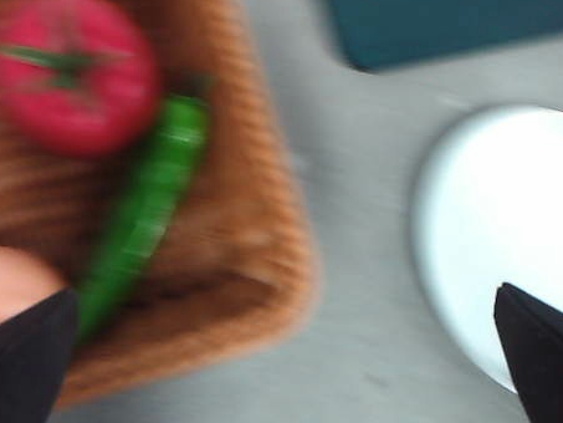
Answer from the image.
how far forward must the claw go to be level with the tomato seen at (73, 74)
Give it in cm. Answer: About 16.7cm
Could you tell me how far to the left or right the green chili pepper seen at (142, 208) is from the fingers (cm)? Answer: Left by 7.8cm
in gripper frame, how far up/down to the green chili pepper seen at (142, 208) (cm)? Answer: Down by 5.4cm
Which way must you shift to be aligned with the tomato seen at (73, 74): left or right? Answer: Left
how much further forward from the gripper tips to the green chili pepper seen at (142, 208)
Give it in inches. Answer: About 6.5in
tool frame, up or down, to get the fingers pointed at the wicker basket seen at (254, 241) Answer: Down
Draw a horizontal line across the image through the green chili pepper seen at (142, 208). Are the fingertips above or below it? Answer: Below
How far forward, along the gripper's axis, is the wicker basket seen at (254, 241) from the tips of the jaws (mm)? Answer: About 164mm
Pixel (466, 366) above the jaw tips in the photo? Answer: No
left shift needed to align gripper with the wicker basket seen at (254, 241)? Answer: Yes
